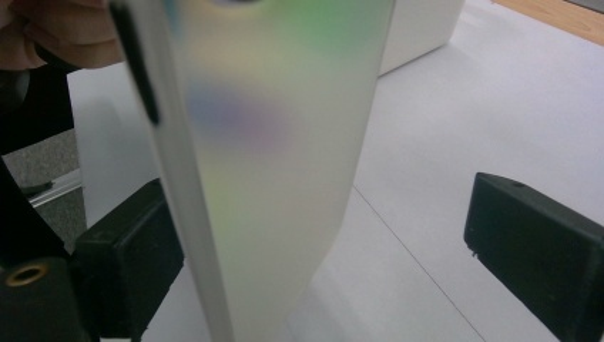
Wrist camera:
Please identify which of pixel x=54, y=30 and pixel x=352, y=230 is nearest the camera. pixel x=54, y=30
Figure out whether pixel x=70, y=14 or pixel x=301, y=311 is nearer the camera. pixel x=70, y=14
Between pixel x=325, y=292 and pixel x=50, y=156, how much farther out is the latter (centimetres)? Digits only. 118.1
